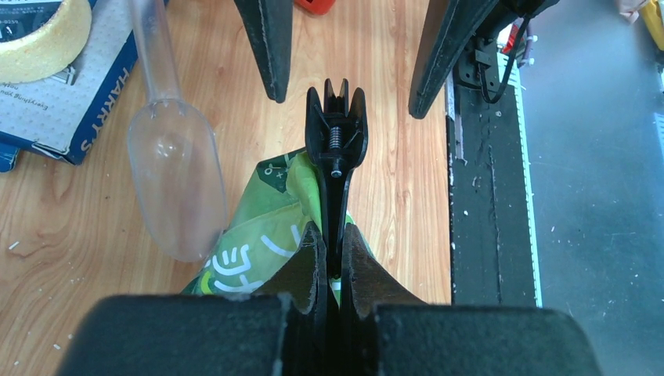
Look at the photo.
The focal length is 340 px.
Should you shift left or right to be lined up with the box at x=56, y=109? Answer: Left
Teleop check — nudging the hand 0.06 metres forward, would it still be short of the box at x=56, y=109? Answer: Yes
